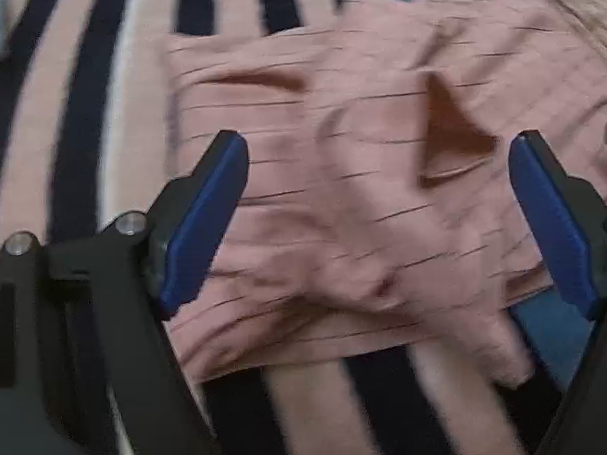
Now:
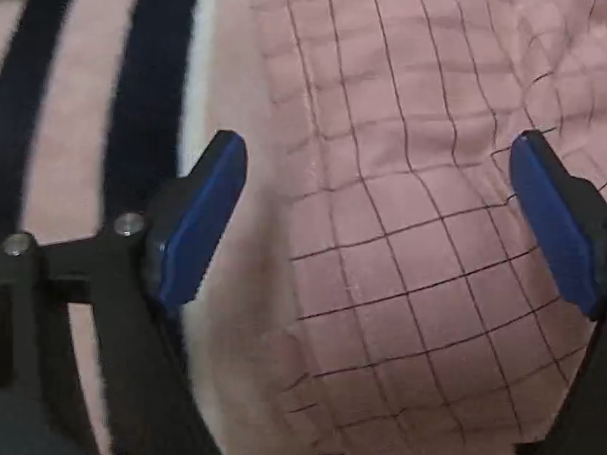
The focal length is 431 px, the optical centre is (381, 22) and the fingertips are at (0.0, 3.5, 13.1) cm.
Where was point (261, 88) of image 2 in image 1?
[159, 138]
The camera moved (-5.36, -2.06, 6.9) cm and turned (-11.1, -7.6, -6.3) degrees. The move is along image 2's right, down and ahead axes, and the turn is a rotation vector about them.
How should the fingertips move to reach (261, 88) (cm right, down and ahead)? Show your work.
Same point in image 1: (159, 138)
Lens distortion: too large to triangulate
Depth by eye ≈ 17.1 cm
Right of the camera ≈ -5.0 cm
Down from the camera ≈ 2.7 cm
Offset = (right, down, depth) - fingertips = (-5.0, 2.7, 17.1) - (0.0, 3.5, 13.1) = (-5.0, -0.8, 4.0) cm
If I closed now, would that point be between the fingertips? no
